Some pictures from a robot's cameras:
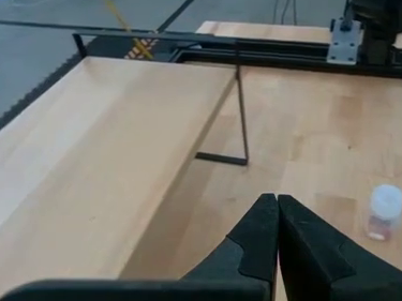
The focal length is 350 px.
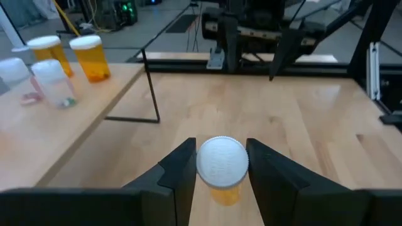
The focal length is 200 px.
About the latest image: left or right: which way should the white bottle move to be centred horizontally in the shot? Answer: right
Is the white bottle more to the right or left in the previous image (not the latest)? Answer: right
